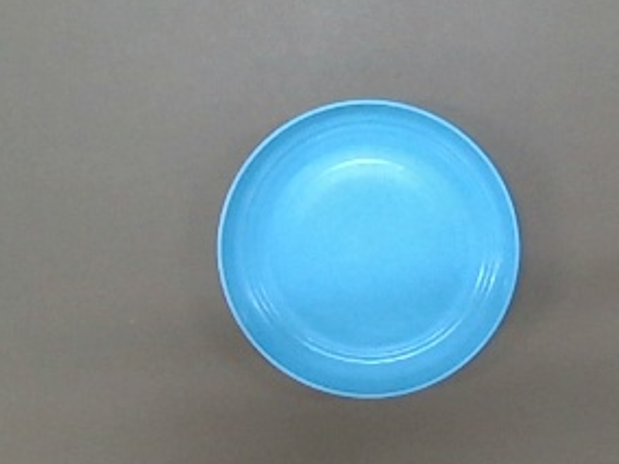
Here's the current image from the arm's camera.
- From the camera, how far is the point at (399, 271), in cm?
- 56.9 centimeters
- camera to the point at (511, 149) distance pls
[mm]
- 558 millimeters
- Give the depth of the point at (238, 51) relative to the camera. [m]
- 0.564 meters
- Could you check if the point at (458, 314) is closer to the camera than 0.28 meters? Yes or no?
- No
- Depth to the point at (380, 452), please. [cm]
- 59.4 centimeters
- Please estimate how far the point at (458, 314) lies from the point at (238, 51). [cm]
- 22.9 centimeters
